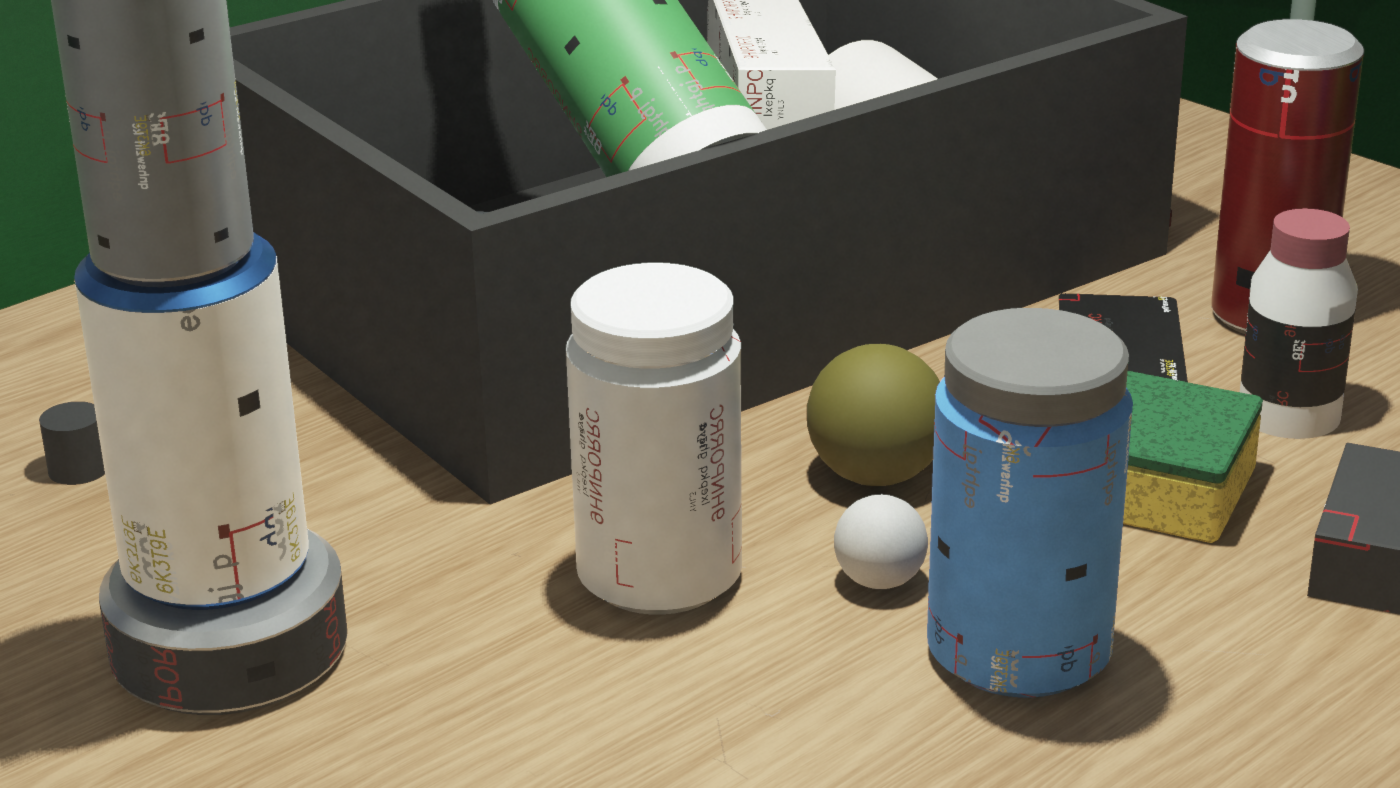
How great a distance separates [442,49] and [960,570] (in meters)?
0.461

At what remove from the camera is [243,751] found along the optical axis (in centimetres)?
80.5

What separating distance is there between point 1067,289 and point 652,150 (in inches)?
9.65

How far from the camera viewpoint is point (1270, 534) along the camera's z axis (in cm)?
91.6

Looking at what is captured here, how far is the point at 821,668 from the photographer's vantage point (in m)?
0.842

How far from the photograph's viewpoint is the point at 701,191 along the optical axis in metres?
0.946

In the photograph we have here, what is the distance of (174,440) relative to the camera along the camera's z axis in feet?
2.564

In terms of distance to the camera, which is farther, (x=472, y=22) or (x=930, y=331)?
(x=472, y=22)

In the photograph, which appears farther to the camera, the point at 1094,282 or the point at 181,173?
the point at 1094,282

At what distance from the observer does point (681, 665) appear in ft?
2.774

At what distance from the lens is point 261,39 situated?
108.6 cm

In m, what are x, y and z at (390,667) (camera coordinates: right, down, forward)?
(-0.111, 0.098, 0.847)

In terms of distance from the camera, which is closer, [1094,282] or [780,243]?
[780,243]

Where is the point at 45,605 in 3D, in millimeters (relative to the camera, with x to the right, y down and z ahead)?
(-245, 79, 886)

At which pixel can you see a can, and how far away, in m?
(1282,144), 1.010 m

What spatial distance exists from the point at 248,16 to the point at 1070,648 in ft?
10.192

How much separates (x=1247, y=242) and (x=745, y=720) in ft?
1.192

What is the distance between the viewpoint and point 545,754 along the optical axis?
0.801m
